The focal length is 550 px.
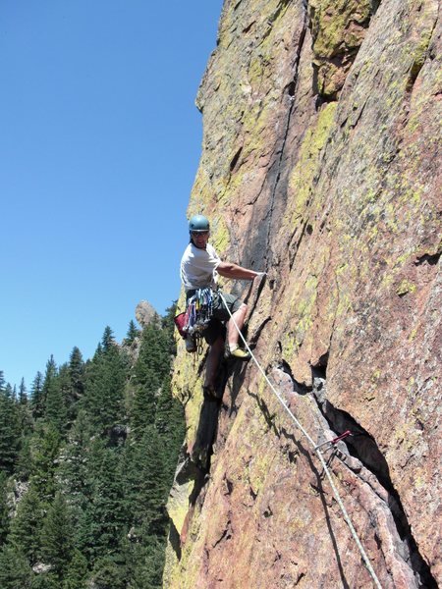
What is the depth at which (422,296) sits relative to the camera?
13.4 ft

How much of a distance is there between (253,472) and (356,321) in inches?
91.5

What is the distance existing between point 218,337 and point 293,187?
2529 mm

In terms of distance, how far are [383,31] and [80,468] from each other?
256 ft

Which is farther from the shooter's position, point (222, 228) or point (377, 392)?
point (222, 228)

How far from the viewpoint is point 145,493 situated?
203 ft

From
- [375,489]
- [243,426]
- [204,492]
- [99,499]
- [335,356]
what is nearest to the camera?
[375,489]

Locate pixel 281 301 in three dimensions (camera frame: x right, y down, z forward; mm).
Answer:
(776, 95, 7008)

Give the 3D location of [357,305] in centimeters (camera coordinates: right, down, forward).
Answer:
(120, 10, 483)

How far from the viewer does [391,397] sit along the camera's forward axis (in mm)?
4098

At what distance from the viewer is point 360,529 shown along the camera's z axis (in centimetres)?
411

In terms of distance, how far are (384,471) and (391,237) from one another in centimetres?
192

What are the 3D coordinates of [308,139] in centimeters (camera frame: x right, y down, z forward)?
(127, -224, 789)

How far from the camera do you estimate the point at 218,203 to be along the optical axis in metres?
10.9

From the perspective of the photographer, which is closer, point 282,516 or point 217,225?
point 282,516

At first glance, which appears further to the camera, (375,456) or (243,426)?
(243,426)

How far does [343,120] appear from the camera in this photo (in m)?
6.39

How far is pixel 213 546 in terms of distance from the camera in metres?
6.68

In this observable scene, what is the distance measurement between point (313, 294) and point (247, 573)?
2.95 meters

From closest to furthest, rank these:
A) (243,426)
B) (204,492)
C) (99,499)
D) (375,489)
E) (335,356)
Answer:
(375,489) < (335,356) < (243,426) < (204,492) < (99,499)

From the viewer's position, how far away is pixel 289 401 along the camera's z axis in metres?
5.64

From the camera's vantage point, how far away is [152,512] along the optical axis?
6122 centimetres

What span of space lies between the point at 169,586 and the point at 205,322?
5486 millimetres
